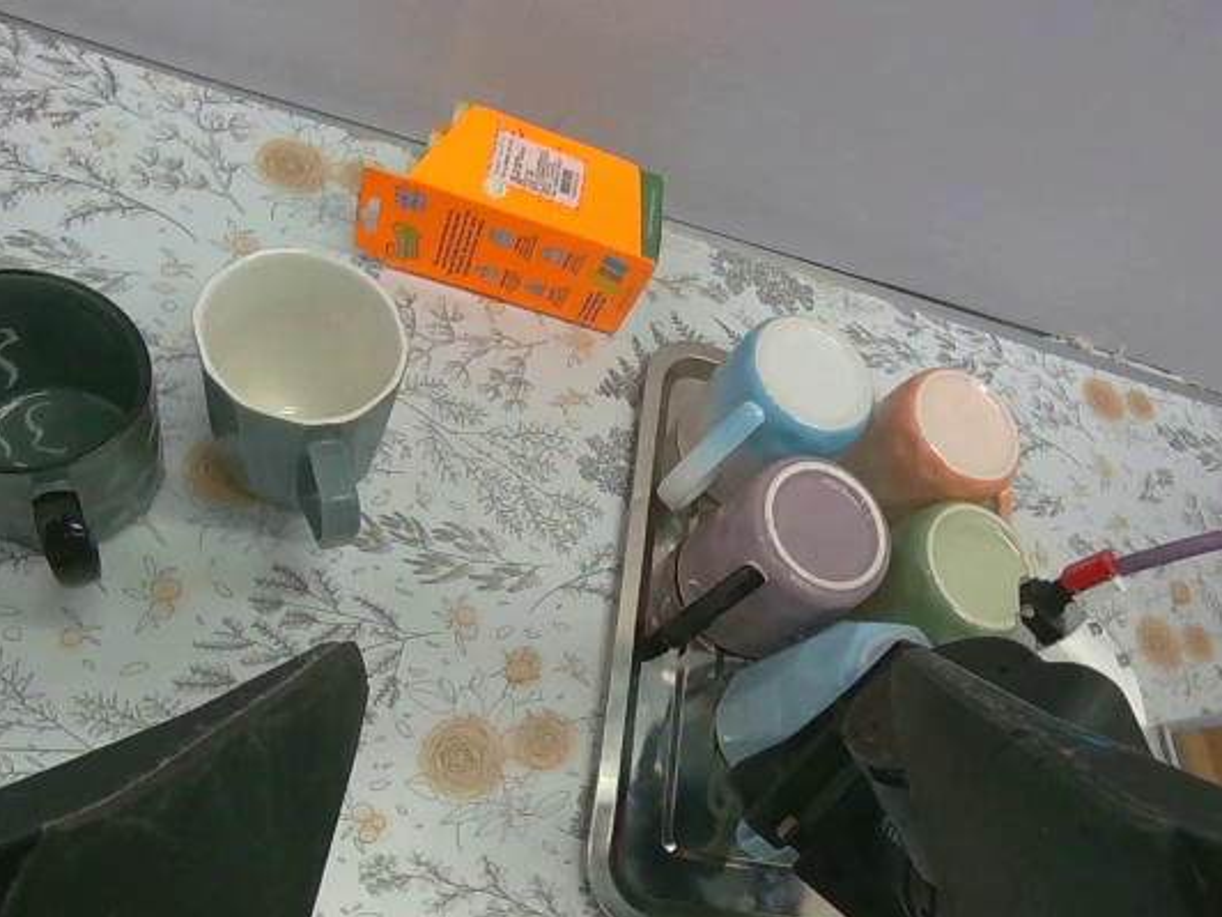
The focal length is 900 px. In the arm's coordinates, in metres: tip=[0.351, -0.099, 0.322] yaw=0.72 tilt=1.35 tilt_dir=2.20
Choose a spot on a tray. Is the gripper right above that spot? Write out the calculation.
Tray: at (669, 874)
Going straight down, the gripper lands at: (373, 873)
Gap right in the picture ≈ 0.142 m
Gap up in the picture ≈ 0.007 m
Picture right, in the arm's axes = (cos(yaw), sin(yaw)) = (cos(0.72), sin(0.72)) = (0.752, 0.659)
Picture up, in the arm's axes = (-sin(yaw), cos(yaw)) = (-0.659, 0.752)
Move = gap right * picture right + gap up * picture up = 0.142 * (0.752, 0.659) + 0.007 * (-0.659, 0.752) = (0.102, 0.099) m
Goal = tip + move = (0.351, -0.099) + (0.102, 0.099) = (0.453, 0.000) m
Distance to move = sqrt(0.102^2 + 0.099^2) = 0.142 m
Lined up (within 0.02 m)? 0.142 >= 0.02, so no
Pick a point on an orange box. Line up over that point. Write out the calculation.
Orange box: at (511, 212)
Going straight down, the gripper lands at: (373, 873)
Gap right in the picture ≈ 0.016 m
Gap up in the picture ≈ 0.323 m
Picture right, in the arm's axes = (cos(yaw), sin(yaw)) = (cos(0.72), sin(0.72)) = (0.752, 0.659)
Picture up, in the arm's axes = (-sin(yaw), cos(yaw)) = (-0.659, 0.752)
Move = gap right * picture right + gap up * picture up = 0.016 * (0.752, 0.659) + 0.323 * (-0.659, 0.752) = (-0.201, 0.253) m
Goal = tip + move = (0.351, -0.099) + (-0.201, 0.253) = (0.150, 0.154) m
Distance to move = sqrt((-0.201)^2 + 0.253^2) = 0.323 m
Lined up to begin with (within 0.02 m)? 0.323 >= 0.02, so no
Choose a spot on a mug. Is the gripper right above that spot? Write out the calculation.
Mug: at (302, 343)
Going straight down, the gripper lands at: (373, 873)
Gap right in the picture ≈ -0.070 m
Gap up in the picture ≈ 0.213 m
Picture right, in the arm's axes = (cos(yaw), sin(yaw)) = (cos(0.72), sin(0.72)) = (0.752, 0.659)
Picture up, in the arm's axes = (-sin(yaw), cos(yaw)) = (-0.659, 0.752)
Move = gap right * picture right + gap up * picture up = -0.070 * (0.752, 0.659) + 0.213 * (-0.659, 0.752) = (-0.193, 0.114) m
Goal = tip + move = (0.351, -0.099) + (-0.193, 0.114) = (0.158, 0.015) m
Distance to move = sqrt((-0.193)^2 + 0.114^2) = 0.224 m
Lined up (within 0.02 m)? 0.224 >= 0.02, so no
